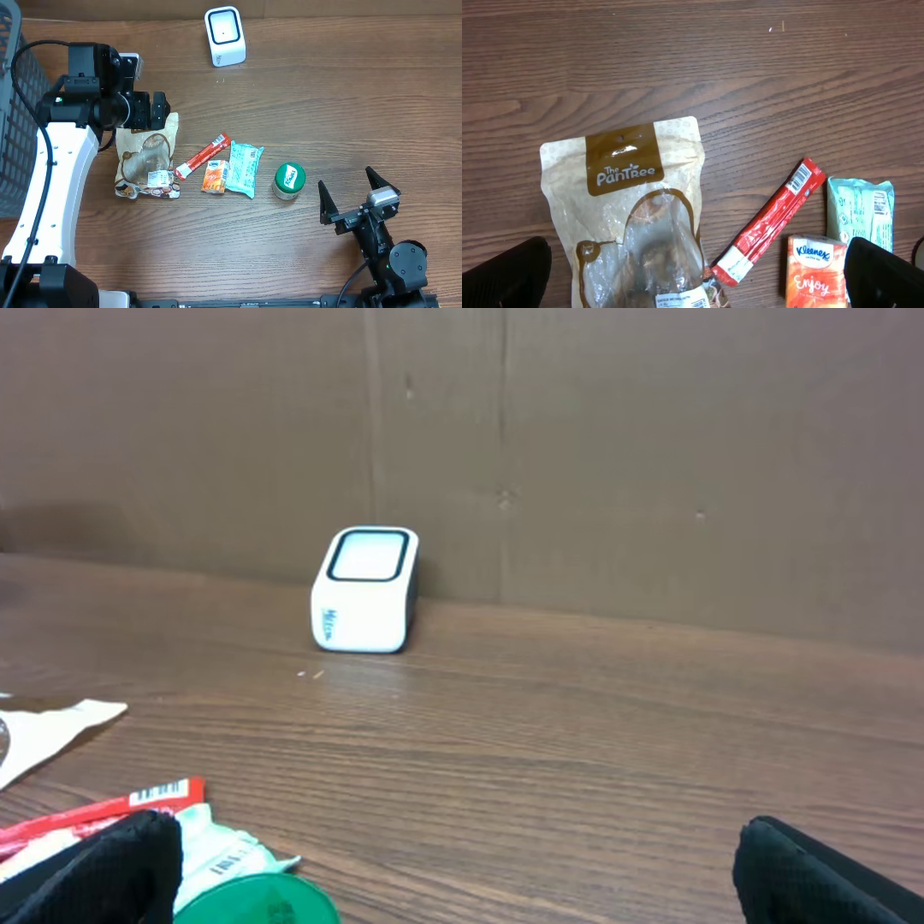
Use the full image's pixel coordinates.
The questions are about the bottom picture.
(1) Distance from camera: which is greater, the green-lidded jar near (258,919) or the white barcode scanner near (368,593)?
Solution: the white barcode scanner
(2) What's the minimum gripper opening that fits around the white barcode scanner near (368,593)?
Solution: 9.5 cm
